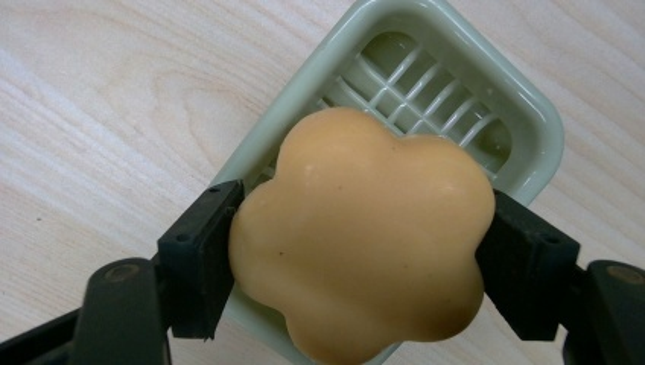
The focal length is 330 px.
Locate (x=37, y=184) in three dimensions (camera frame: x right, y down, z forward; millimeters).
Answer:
(-115, 1, 132)

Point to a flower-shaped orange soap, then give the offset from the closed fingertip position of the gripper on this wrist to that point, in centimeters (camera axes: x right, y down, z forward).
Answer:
(358,234), offset (-0.2, 0.2, -4.8)

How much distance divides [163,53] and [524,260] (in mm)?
134

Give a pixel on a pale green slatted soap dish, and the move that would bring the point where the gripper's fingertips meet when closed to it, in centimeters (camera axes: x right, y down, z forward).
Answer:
(524, 114), offset (5.7, -3.1, -0.6)

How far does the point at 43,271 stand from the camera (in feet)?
0.46

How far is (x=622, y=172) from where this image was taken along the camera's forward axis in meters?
0.14

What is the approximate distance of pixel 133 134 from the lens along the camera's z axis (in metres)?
0.13

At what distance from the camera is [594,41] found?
133 millimetres

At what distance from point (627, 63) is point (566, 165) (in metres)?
0.05

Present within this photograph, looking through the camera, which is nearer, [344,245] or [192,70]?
[344,245]

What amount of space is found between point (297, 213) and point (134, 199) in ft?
0.33

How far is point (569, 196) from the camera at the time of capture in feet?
0.48

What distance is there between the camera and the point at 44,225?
13.6 centimetres

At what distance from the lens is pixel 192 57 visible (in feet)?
0.41

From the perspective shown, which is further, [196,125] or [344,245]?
[196,125]

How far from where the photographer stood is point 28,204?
13.4cm

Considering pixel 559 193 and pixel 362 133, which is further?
pixel 559 193

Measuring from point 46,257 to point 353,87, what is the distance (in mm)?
146

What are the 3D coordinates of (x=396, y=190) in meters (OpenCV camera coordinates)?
(0.015, 0.001, 0.064)
